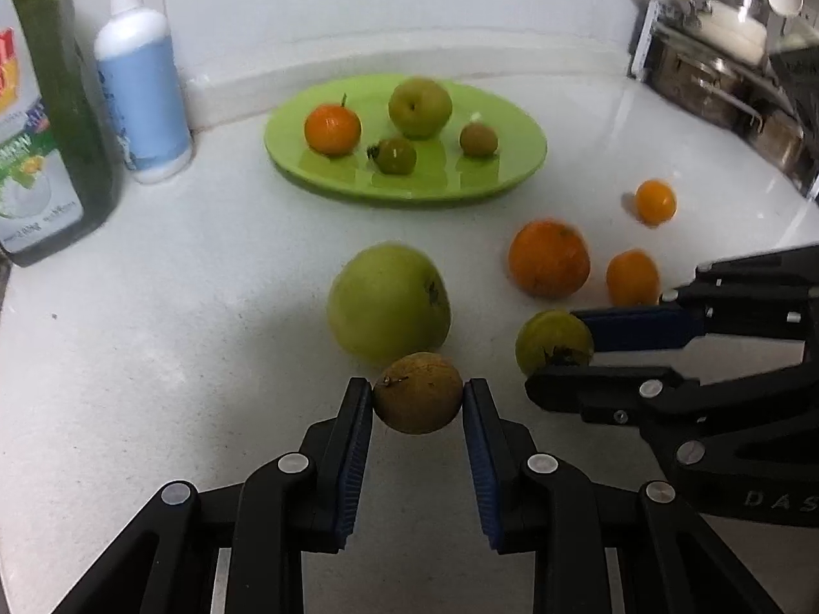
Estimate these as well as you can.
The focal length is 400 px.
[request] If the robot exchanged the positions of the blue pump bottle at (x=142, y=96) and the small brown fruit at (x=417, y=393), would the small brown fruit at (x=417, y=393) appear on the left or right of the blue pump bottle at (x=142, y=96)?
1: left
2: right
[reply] 1
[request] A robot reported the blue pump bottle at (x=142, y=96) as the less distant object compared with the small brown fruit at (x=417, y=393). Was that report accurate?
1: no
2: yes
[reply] 1
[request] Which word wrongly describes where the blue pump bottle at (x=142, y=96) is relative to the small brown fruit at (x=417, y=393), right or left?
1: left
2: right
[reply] 2
